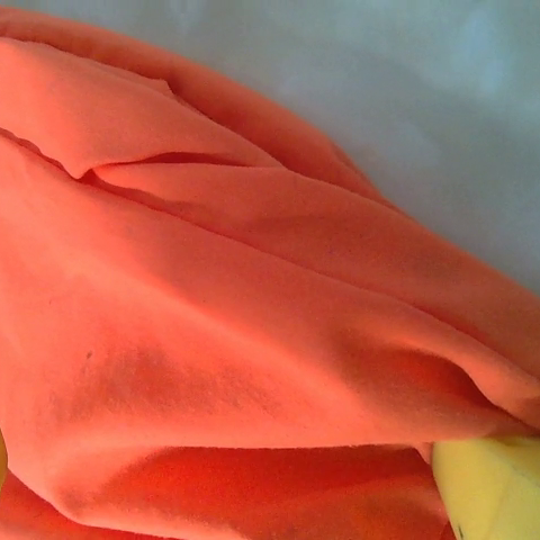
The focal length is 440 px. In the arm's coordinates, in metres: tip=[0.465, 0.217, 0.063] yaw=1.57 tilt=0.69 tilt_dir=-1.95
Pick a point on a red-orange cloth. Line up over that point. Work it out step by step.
Red-orange cloth: pixel (248, 410)
Spot straight below the gripper: (237, 428)
Error right in the image ≈ 0.002 m
Error up in the image ≈ 0.004 m
Image right, in the arm's axes = (cos(yaw), sin(yaw)) = (cos(1.57), sin(1.57)) = (0.001, 1.000)
Image up, in the arm's axes = (-sin(yaw), cos(yaw)) = (-1.000, 0.001)
Move = error right · image right + error up · image up = 0.002 · (0.001, 1.000) + 0.004 · (-1.000, 0.001) = (-0.004, 0.002) m
New position = tip + move = (0.465, 0.217) + (-0.004, 0.002) = (0.461, 0.219) m
Distance to move = √((-0.004)² + 0.002²) = 0.004 m
Already lined up (within 0.02 m)? 0.004 < 0.02, so yes
